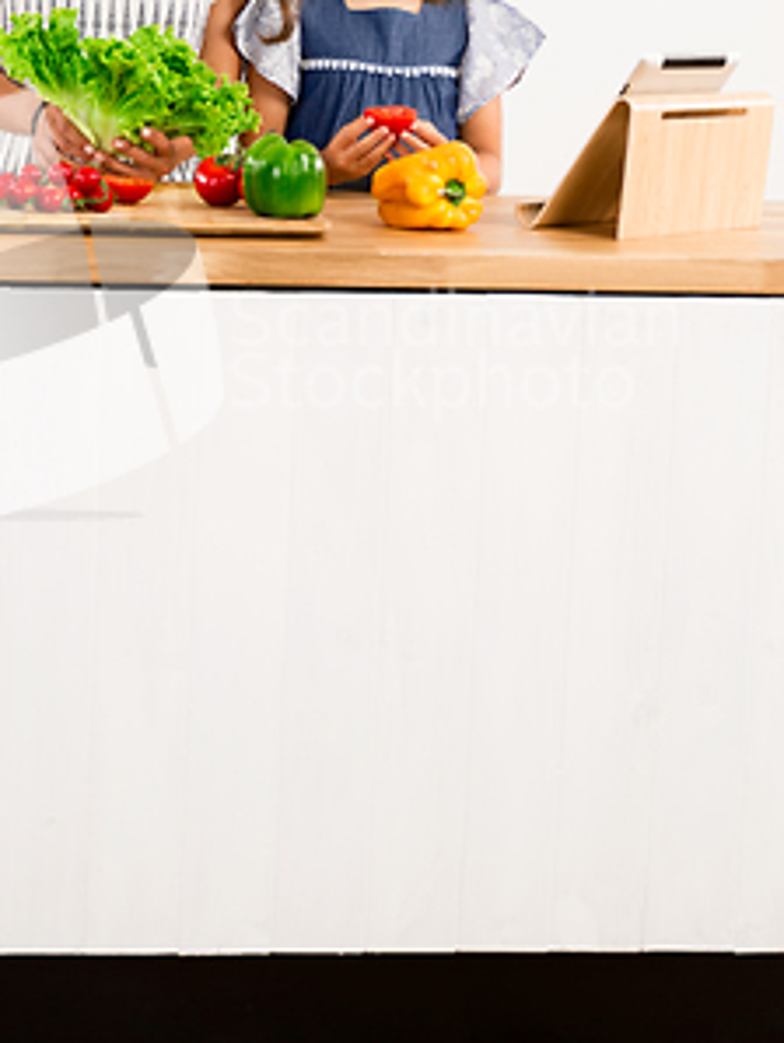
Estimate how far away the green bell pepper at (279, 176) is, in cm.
163.5
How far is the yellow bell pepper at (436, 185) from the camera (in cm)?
167.3
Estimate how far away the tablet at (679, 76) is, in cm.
166.4
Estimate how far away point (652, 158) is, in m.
1.692
